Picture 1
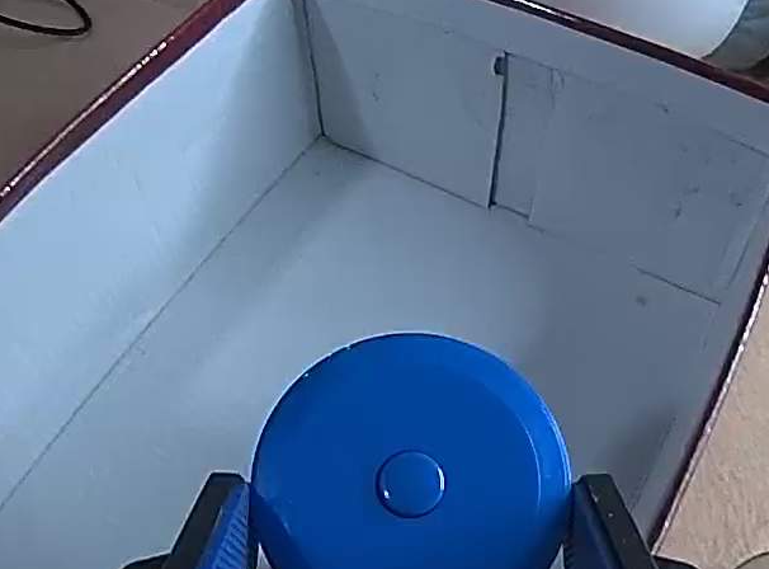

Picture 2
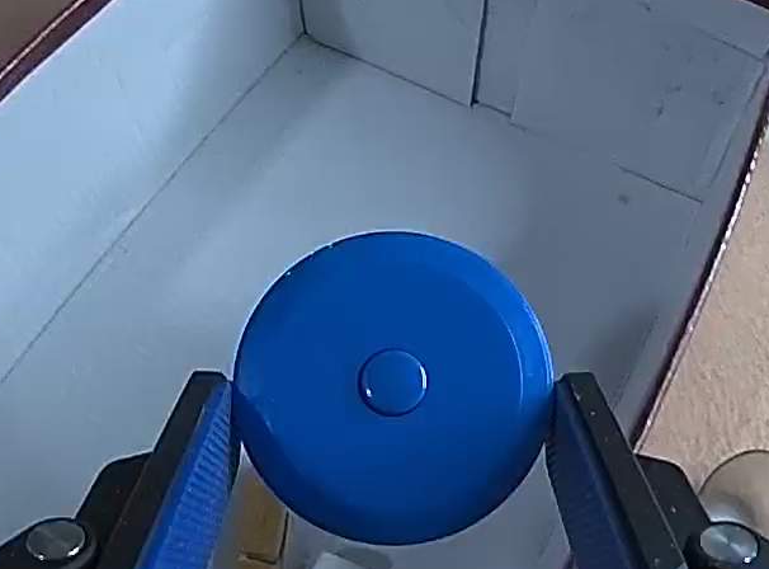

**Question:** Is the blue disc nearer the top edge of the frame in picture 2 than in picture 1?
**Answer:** yes

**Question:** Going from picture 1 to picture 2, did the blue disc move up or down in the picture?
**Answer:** up

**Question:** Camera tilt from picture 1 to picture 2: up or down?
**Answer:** down

